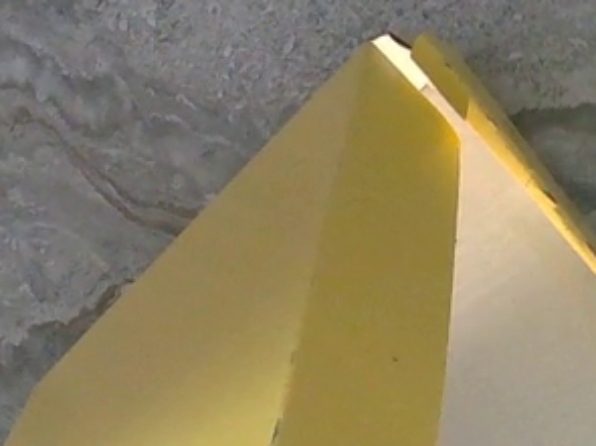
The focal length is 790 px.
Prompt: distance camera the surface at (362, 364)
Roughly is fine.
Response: 0.12 m

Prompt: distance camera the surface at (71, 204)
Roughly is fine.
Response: 0.30 m

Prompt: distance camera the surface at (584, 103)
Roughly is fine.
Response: 0.20 m

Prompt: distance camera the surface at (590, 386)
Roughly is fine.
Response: 0.20 m

